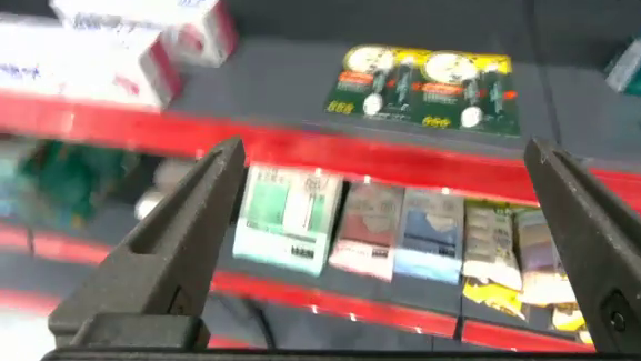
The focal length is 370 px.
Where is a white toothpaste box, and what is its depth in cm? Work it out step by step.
Location: (92, 4)
Edges: (55, 11), (235, 31)
Apparent size = sqrt((235 - 55)**2 + (31 - 11)**2) = 181 px
Real size ~ 19.5 cm
Distance = focal length * real size / apparent size = 370 * 19.5 / 181 = 39.9 cm
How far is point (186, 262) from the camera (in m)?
0.08
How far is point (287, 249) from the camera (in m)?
0.67
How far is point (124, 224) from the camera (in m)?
0.76
